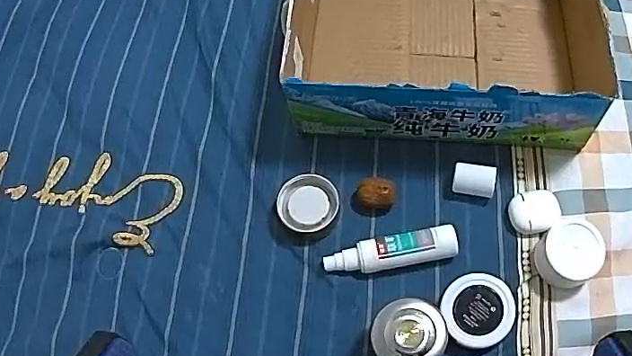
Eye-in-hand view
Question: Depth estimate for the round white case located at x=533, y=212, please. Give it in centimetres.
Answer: about 54.0 centimeters

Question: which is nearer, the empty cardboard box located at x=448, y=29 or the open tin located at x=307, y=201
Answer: the open tin

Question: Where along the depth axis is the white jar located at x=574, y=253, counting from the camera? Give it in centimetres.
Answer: about 50.1 centimeters

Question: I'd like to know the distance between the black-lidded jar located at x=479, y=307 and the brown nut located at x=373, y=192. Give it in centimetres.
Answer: about 15.3 centimeters

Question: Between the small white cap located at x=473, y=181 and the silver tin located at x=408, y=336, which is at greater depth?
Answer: the small white cap

